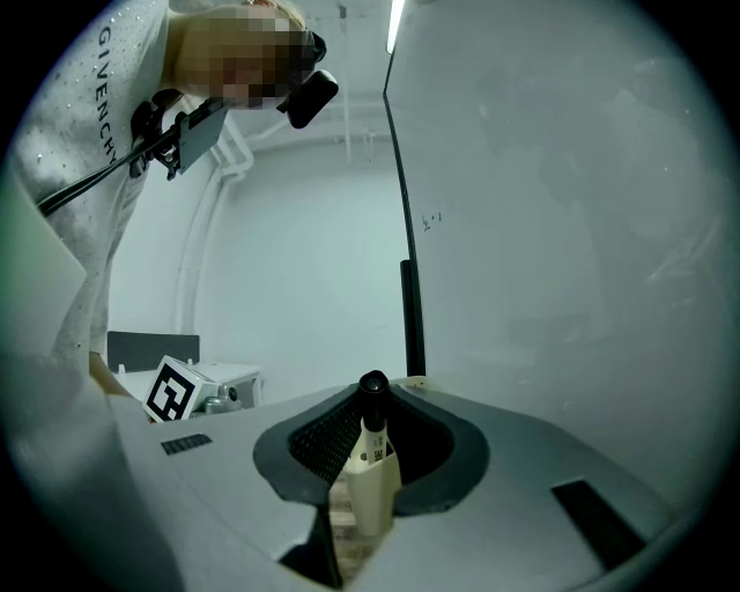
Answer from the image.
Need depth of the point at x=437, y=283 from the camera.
0.19 m or so.

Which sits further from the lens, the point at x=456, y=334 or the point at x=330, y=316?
The point at x=330, y=316 is the more distant one.

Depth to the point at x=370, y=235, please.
Maybe 1.65 m.

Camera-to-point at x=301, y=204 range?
Around 1.67 m.

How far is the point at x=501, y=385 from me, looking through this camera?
It's about 0.10 m away.

